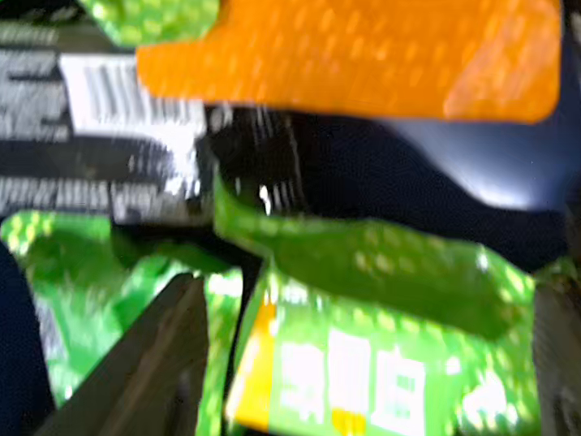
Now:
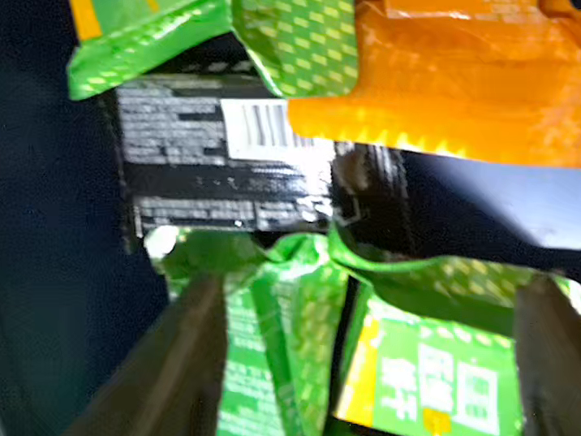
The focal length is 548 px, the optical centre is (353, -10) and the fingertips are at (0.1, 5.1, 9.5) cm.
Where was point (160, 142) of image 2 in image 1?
out of view
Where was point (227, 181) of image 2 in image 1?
[74, 158]
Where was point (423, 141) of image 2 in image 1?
[313, 97]
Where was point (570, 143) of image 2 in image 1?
[499, 90]
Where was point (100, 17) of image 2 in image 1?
out of view
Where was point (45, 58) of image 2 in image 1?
out of view
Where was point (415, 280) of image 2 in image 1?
[330, 251]
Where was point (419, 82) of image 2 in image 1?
[304, 19]
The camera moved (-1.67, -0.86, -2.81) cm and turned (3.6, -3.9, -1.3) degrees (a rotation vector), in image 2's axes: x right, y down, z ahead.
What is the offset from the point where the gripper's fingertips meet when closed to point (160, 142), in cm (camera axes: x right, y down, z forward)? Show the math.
Same point in image 1: out of view, so can't triangulate
Depth by eye ≈ 14.0 cm
Right of the camera ≈ -5.0 cm
Down from the camera ≈ 3.6 cm
Offset = (right, down, depth) - fingertips = (-5.0, 3.6, 14.0) - (0.1, 5.1, 9.5) = (-5.1, -1.5, 4.5) cm
Between the fingers? no
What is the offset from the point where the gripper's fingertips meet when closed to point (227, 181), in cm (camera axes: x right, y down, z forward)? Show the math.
Same point in image 1: (74, 158)
Lens distortion: small
With the camera's turn undone = (74, 158) rotated by (-3.6, 3.9, 1.3) degrees = (110, 184)
Parallax in x = 110 - 227 = -117 px
Pixels from centre = 110 - 353 = -243 px
Depth = (focal length · move right - pixels from centre · move ahead) / parallax = (548 · (-1.67) - (-243) · (-2.81)) / (-117) = (-915.16 - 682.83) / (-117) = -1597.99 / (-117) = 13.7 cm
Right of the camera ≈ -3.2 cm
Down from the camera ≈ 4.5 cm
Offset = (right, down, depth) - fingertips = (-3.2, 4.5, 13.7) - (0.1, 5.1, 9.5) = (-3.3, -0.6, 4.2) cm
Between the fingers? no
